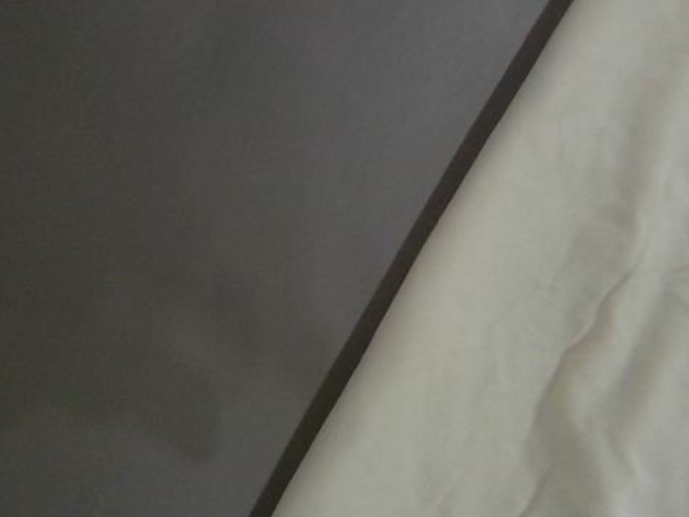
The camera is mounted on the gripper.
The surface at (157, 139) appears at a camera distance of 182 mm.
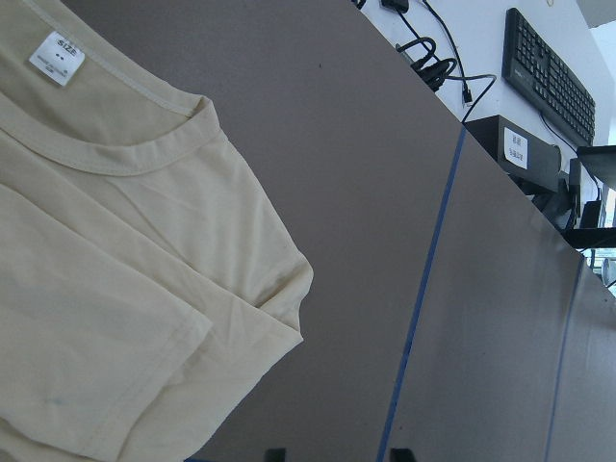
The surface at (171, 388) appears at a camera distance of 278 mm.
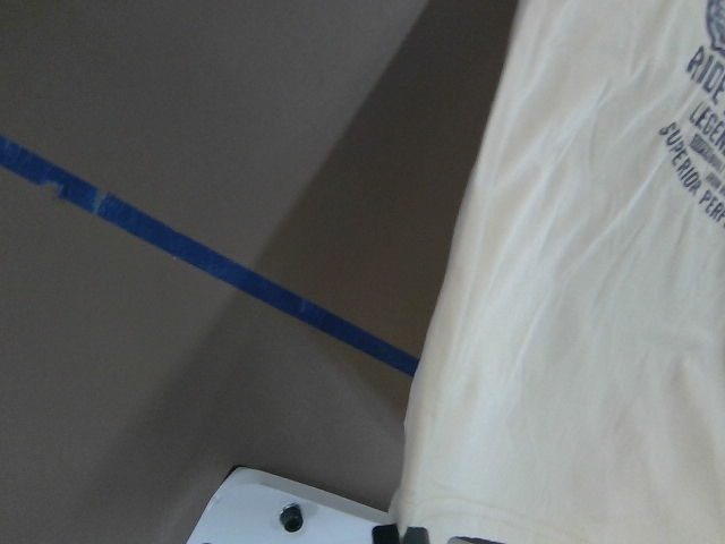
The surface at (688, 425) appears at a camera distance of 322 mm.
